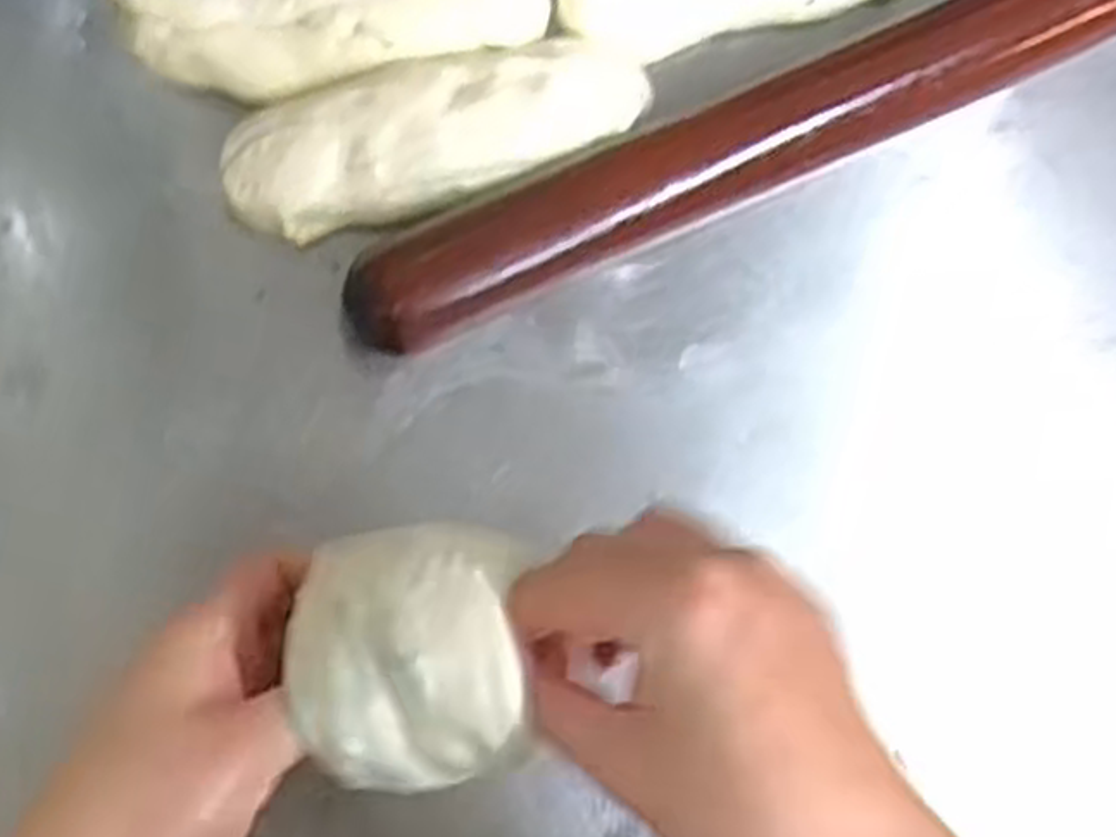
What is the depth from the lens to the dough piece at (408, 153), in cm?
45.5
